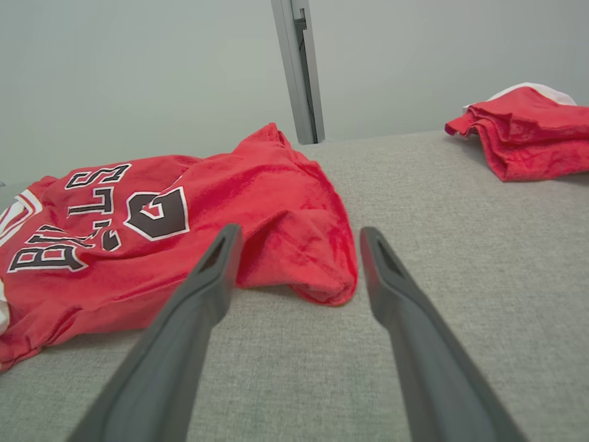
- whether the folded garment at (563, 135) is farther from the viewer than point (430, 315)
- Yes.
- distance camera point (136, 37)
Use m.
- 0.596 m.
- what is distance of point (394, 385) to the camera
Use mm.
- 136 mm.
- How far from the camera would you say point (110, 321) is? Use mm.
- 170 mm.
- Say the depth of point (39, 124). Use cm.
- 75.9 cm.
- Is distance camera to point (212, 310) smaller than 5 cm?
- No.
